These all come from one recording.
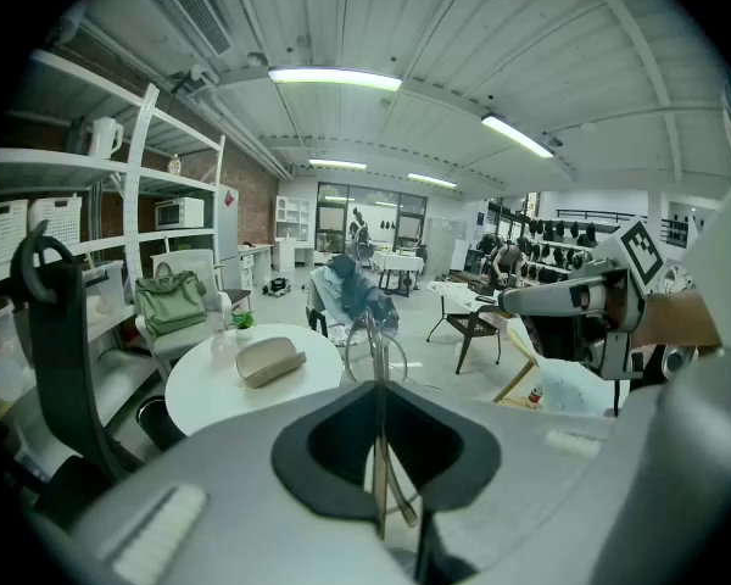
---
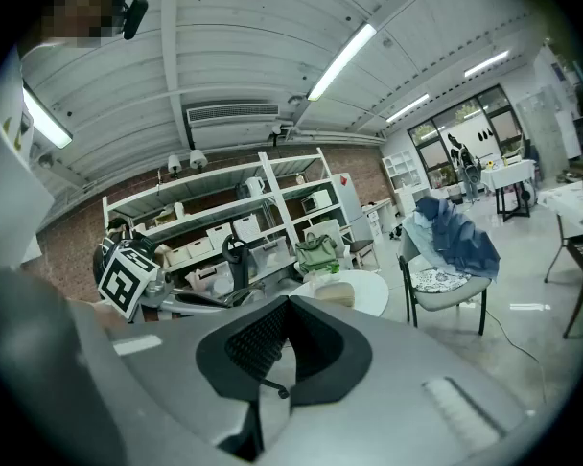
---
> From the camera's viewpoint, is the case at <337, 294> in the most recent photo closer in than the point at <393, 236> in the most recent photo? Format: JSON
{"answer": true}
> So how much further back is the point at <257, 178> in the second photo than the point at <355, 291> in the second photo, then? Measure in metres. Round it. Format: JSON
{"answer_m": 1.2}
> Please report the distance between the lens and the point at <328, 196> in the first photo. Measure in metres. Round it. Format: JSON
{"answer_m": 4.6}
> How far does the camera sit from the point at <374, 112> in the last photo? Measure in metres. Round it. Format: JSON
{"answer_m": 2.5}
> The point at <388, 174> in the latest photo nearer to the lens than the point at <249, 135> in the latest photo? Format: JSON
{"answer": false}
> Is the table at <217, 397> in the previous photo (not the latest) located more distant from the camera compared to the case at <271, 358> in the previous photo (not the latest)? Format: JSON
{"answer": false}
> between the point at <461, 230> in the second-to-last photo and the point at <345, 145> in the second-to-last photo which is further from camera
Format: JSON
{"answer": "point at <461, 230> in the second-to-last photo"}
